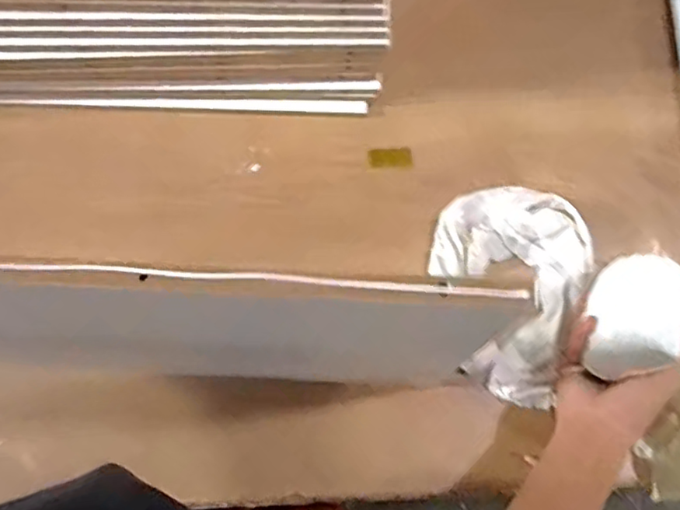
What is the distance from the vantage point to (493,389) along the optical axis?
60.5 cm

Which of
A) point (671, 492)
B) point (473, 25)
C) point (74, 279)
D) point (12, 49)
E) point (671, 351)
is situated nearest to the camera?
point (74, 279)

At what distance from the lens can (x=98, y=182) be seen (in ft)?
2.262

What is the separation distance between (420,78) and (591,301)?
31.2cm

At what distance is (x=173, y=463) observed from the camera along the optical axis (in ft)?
1.921

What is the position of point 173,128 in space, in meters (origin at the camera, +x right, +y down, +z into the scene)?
(-0.180, -0.137, 0.680)

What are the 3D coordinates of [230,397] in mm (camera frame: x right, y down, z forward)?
(-105, 137, 602)

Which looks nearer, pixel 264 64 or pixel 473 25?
pixel 264 64

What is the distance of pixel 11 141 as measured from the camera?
70.9 cm

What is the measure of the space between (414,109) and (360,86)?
6.7 centimetres

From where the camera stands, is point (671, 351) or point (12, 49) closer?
point (671, 351)

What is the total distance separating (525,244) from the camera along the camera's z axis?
2.144 feet

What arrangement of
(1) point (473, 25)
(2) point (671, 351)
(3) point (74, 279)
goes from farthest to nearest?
(1) point (473, 25)
(2) point (671, 351)
(3) point (74, 279)

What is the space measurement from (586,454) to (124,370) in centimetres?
41.9

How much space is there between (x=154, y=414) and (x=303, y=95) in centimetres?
36.4

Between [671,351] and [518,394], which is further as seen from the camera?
[518,394]

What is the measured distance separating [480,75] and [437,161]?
0.114 m

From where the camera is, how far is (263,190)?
690mm

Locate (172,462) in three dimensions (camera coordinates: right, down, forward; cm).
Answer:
(-15.6, 19.3, 58.6)

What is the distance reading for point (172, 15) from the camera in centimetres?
59.6

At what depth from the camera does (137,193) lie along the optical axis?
0.681m

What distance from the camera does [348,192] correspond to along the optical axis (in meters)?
0.692

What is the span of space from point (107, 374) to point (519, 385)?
0.396 metres
